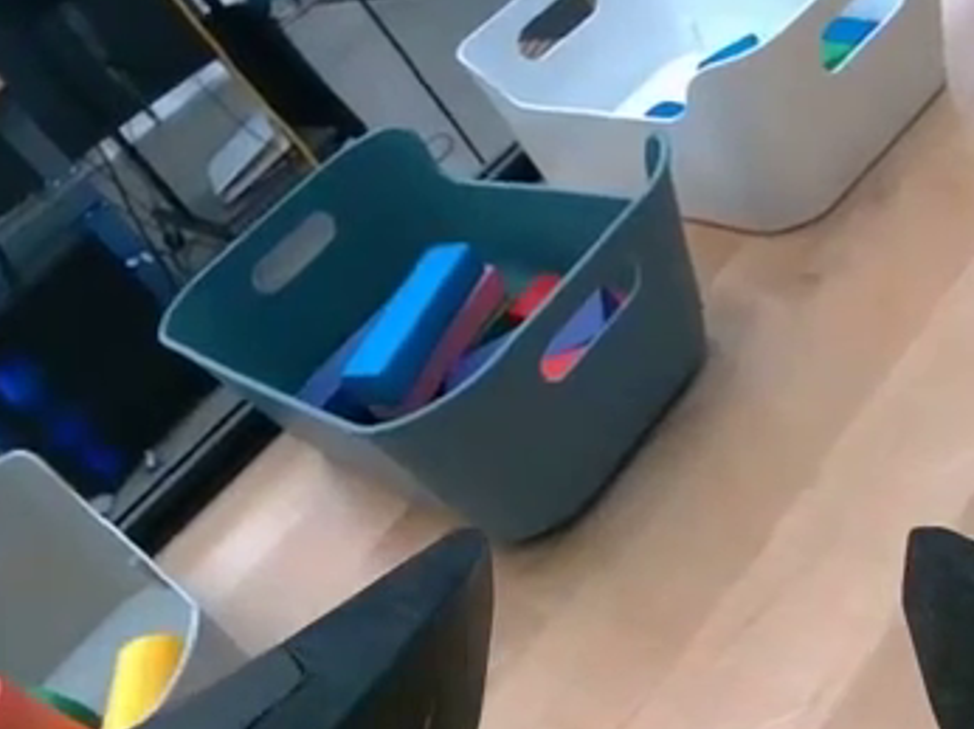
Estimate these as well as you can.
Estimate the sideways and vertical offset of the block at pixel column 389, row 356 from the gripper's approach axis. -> The gripper should go 9.2cm left and 3.8cm down.
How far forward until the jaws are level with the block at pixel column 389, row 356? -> Something like 23.3cm.
